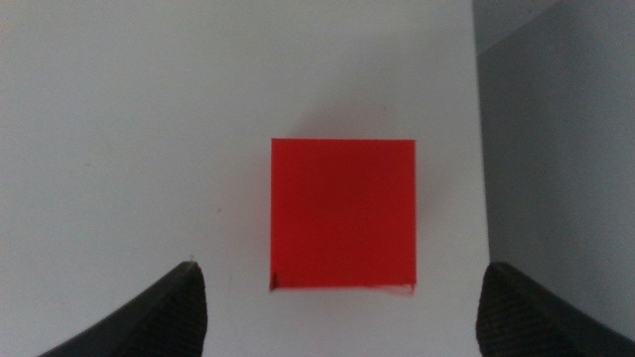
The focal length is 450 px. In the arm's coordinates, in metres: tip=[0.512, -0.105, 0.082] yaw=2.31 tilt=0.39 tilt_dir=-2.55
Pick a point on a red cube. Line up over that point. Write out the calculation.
Red cube: pixel (344, 212)
Going straight down, the gripper lands at: (331, 272)
Gap right in the image ~ 0.005 m
Gap up in the image ~ 0.021 m
Image right, in the arm's axes = (cos(yaw), sin(yaw)) = (cos(2.31), sin(2.31)) = (-0.674, 0.739)
Image up, in the arm's axes = (-sin(yaw), cos(yaw)) = (-0.739, -0.674)
Move = gap right * image right + gap up * image up = 0.005 * (-0.674, 0.739) + 0.021 * (-0.739, -0.674) = (-0.019, -0.010) m
Target = tip + move = (0.512, -0.105) + (-0.019, -0.010) = (0.493, -0.115) m
Distance to move = sqrt((-0.019)**2 + (-0.010)**2) = 0.021 m
Lined up already (within 0.02 m)? 0.021 >= 0.02, so no
